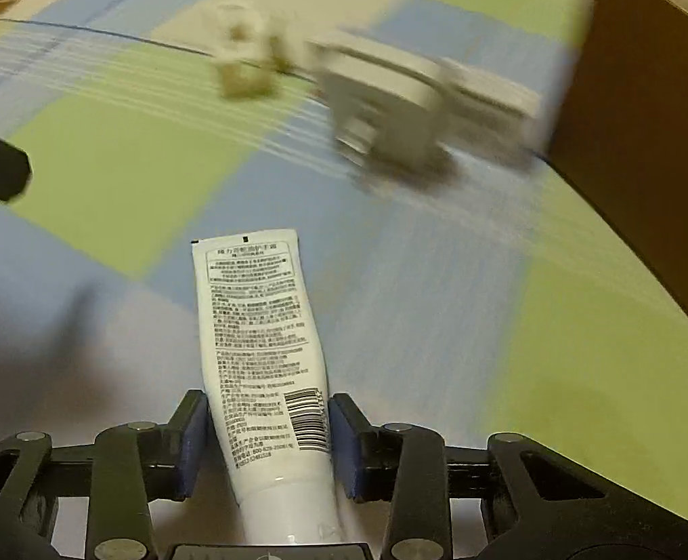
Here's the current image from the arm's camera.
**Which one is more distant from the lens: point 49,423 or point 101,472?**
point 49,423

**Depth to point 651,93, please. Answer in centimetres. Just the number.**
18.6

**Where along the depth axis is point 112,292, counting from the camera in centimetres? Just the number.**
18.9

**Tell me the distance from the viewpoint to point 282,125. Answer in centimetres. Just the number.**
26.3

